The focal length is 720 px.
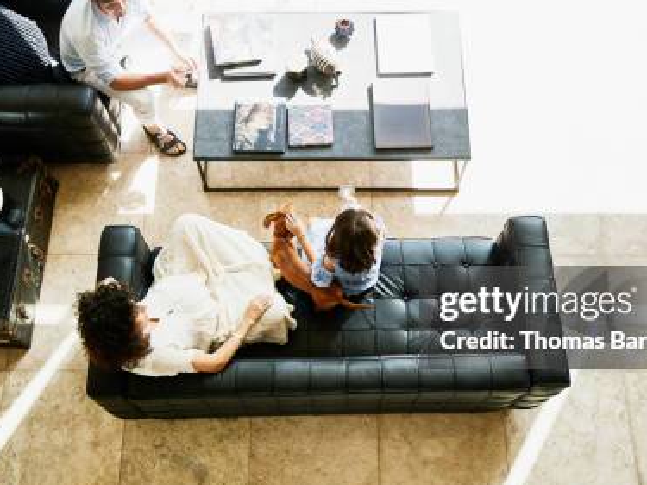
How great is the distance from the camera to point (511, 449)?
10.8ft

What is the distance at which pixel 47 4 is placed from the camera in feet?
12.3

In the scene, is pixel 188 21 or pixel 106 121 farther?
pixel 188 21

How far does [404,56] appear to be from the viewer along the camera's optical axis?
139 inches

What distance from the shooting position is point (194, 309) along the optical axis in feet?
9.23

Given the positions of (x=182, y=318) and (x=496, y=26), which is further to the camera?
(x=496, y=26)

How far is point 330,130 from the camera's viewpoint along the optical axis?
338 cm

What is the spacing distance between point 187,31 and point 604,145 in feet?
8.12

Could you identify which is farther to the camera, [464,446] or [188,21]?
[188,21]

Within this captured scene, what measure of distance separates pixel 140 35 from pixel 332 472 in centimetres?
250

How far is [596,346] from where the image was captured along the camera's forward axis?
11.5 feet

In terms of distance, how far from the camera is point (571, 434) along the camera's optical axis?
10.9 ft

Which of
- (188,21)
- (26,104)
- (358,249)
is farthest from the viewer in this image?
(188,21)

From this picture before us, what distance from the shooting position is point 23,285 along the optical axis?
334 cm

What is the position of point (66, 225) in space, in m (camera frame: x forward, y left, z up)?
(3.75, 1.33, 0.09)

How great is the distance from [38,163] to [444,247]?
199 cm

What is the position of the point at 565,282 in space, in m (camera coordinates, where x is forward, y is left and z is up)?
(3.66, -1.21, -0.20)

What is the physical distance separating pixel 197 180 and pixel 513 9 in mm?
2175

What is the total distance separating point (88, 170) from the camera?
3.89 m

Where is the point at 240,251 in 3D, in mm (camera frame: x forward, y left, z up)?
(2998, 342, -34)

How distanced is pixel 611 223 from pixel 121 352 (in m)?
2.60

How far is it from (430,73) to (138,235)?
5.26 feet

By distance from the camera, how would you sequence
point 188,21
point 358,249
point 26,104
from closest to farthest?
point 358,249 → point 26,104 → point 188,21
